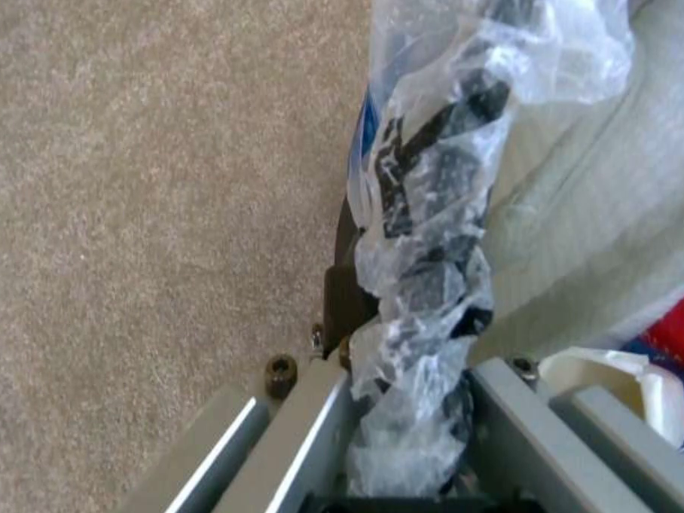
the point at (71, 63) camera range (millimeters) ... 377
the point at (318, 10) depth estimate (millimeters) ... 420
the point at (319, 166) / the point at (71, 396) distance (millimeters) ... 299
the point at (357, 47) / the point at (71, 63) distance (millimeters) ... 306
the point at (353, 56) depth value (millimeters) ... 419
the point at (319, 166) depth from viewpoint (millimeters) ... 399
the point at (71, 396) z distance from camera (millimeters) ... 343
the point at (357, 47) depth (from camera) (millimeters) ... 421
